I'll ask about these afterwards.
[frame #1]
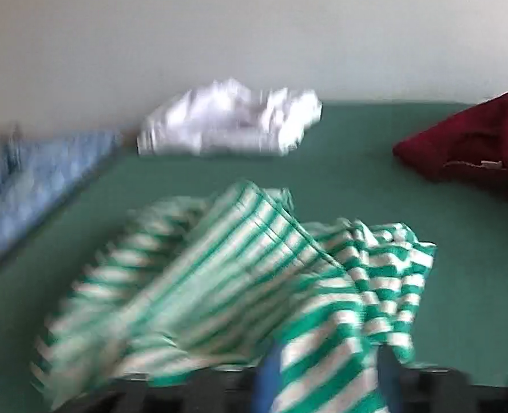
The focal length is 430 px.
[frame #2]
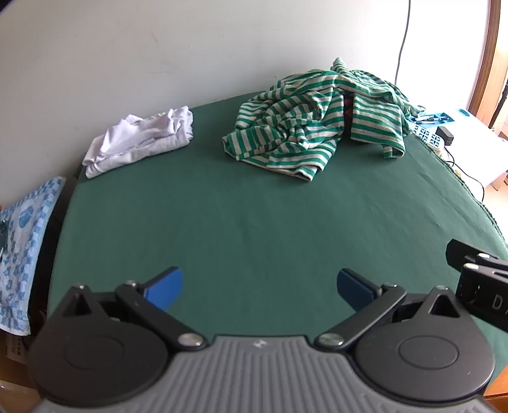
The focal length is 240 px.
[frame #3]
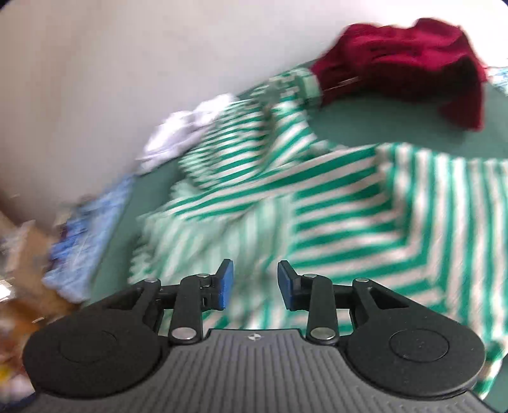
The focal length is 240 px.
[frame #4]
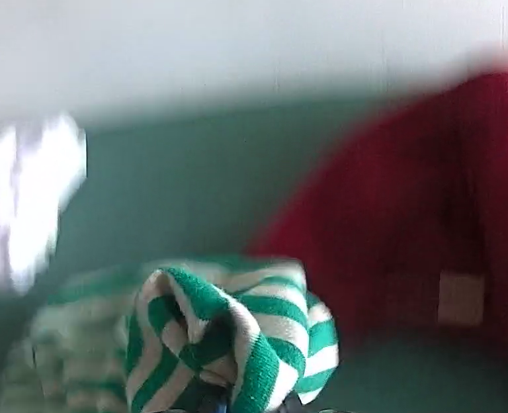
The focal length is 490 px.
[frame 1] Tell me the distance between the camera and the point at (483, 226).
approximately 0.332m

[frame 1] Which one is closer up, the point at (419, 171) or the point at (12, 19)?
the point at (419, 171)

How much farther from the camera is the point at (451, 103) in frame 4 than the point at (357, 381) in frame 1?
0.081m

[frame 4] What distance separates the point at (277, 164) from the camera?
approximately 0.336m

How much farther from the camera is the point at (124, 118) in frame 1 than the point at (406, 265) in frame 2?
0.619m

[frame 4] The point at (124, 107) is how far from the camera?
approximately 0.427m

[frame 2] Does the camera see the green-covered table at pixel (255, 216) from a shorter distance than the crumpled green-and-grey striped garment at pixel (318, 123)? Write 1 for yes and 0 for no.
1

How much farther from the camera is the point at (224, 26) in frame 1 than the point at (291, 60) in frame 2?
0.106m

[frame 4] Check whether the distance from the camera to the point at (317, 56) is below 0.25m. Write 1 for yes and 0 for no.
0

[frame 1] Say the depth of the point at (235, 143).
approximately 0.566m

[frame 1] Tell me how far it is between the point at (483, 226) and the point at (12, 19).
approximately 1.083m

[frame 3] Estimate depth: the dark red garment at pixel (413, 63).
approximately 0.189m

